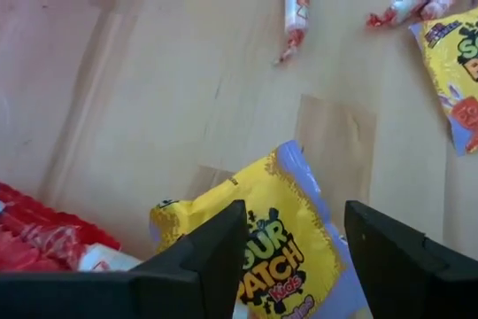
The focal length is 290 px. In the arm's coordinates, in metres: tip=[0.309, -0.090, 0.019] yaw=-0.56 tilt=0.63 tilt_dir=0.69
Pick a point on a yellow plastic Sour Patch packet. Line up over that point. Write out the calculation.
Yellow plastic Sour Patch packet: at (277, 244)
Going straight down, the gripper lands at: (289, 214)
Gap right in the picture ≈ -0.006 m
Gap up in the picture ≈ -0.012 m
Picture right, in the arm's axes = (cos(yaw), sin(yaw)) = (cos(-0.56), sin(-0.56)) = (0.847, -0.531)
Picture up, in the arm's axes = (-sin(yaw), cos(yaw)) = (0.531, 0.847)
Move = gap right × picture right + gap up × picture up = -0.006 × (0.847, -0.531) + (-0.012) × (0.531, 0.847) = (-0.011, -0.007) m
New position = tip + move = (0.309, -0.090) + (-0.011, -0.007) = (0.298, -0.097) m
Distance to move = √((-0.011)² + (-0.007)²) = 0.013 m
Lined up before the move (within 0.02 m)? 0.013 < 0.02, so yes
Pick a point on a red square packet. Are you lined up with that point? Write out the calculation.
Red square packet: at (29, 239)
Going straight down, the gripper lands at: (289, 214)
Gap right in the picture ≈ -0.093 m
Gap up in the picture ≈ -0.010 m
Picture right, in the arm's axes = (cos(yaw), sin(yaw)) = (cos(-0.56), sin(-0.56)) = (0.847, -0.531)
Picture up, in the arm's axes = (-sin(yaw), cos(yaw)) = (0.531, 0.847)
Move = gap right × picture right + gap up × picture up = -0.093 × (0.847, -0.531) + (-0.010) × (0.531, 0.847) = (-0.084, 0.041) m
New position = tip + move = (0.309, -0.090) + (-0.084, 0.041) = (0.225, -0.049) m
Distance to move = √((-0.084)² + 0.041²) = 0.093 m
Lined up (within 0.02 m)? 0.093 ≥ 0.02, so no
